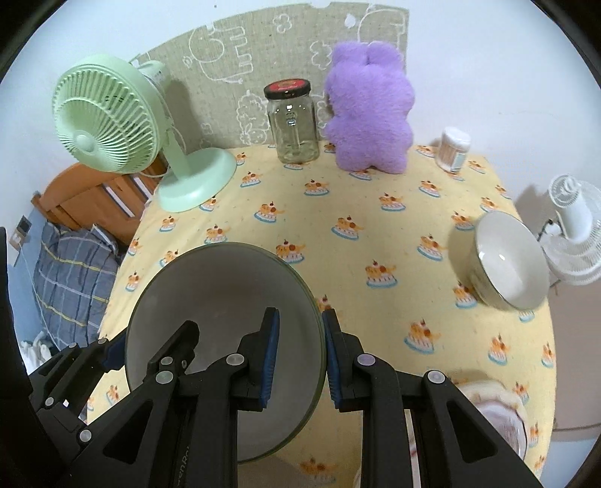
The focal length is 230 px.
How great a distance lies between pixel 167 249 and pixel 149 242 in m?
0.05

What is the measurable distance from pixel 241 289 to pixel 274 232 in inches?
6.93

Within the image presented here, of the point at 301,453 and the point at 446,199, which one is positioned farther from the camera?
the point at 446,199

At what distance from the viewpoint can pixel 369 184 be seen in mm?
330

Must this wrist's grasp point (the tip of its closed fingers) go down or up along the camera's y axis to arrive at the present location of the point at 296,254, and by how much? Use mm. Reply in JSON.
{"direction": "up", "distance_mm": 40}

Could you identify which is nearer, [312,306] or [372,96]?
[312,306]

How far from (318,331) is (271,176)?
31.9 cm

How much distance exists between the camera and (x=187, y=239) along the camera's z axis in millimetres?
323

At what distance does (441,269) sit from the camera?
0.25 meters

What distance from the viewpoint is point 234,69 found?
0.956 ft

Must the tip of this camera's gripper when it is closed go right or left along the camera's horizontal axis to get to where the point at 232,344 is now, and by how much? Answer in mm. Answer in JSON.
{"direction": "left", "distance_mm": 46}

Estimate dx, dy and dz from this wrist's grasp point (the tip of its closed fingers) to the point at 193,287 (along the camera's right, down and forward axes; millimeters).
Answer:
(-69, -17, 9)

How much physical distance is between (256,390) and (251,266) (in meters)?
0.07

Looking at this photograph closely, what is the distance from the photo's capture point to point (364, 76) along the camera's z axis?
239 mm

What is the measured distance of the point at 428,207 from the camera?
0.967 feet

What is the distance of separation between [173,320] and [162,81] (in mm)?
345

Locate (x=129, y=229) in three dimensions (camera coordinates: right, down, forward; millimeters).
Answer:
(-643, -106, 704)

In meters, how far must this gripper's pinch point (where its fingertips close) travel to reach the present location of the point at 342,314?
0.12

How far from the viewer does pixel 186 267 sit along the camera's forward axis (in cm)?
13.3

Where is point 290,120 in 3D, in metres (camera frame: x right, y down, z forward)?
(-0.012, -0.198, 0.293)

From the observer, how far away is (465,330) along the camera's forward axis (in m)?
0.20

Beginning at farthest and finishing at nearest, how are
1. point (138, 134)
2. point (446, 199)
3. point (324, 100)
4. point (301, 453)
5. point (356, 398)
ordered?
point (324, 100), point (446, 199), point (138, 134), point (301, 453), point (356, 398)

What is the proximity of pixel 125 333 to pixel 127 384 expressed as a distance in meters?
0.20

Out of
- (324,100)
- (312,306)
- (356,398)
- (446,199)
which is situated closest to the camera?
(356,398)

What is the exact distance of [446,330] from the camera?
209mm

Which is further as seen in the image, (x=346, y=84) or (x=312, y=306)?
(x=346, y=84)

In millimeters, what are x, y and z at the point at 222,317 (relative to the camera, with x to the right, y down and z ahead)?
(-52, 40, 147)
